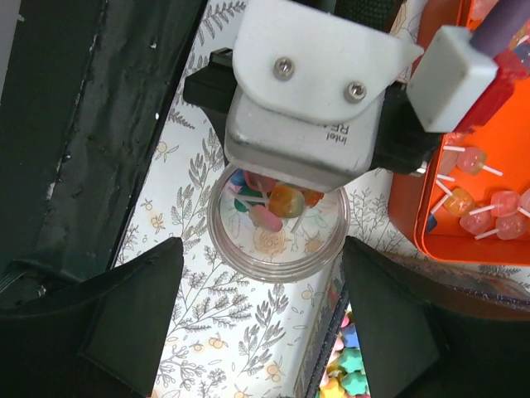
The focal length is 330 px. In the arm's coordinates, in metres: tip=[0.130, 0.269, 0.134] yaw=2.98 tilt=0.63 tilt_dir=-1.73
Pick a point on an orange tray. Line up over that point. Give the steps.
Orange tray: at (505, 137)
Going straight down, the gripper lands at: (263, 212)
Gap right in the image ≈ 0.185 m
Gap up in the image ≈ 0.043 m
Image right, in the arm's axes = (cos(yaw), sin(yaw)) = (cos(2.98), sin(2.98)) = (-0.987, 0.161)
Image up, in the arm's axes = (-sin(yaw), cos(yaw)) = (-0.161, -0.987)
Move = gap right × image right + gap up × image up = 0.185 × (-0.987, 0.161) + 0.043 × (-0.161, -0.987) = (-0.190, -0.013) m
Target = tip + move = (0.130, 0.269) + (-0.190, -0.013) = (-0.060, 0.256) m
Length of the move = √((-0.190)² + (-0.013)²) = 0.190 m
Lined up before moving (within 0.02 m)? 0.190 ≥ 0.02, so no
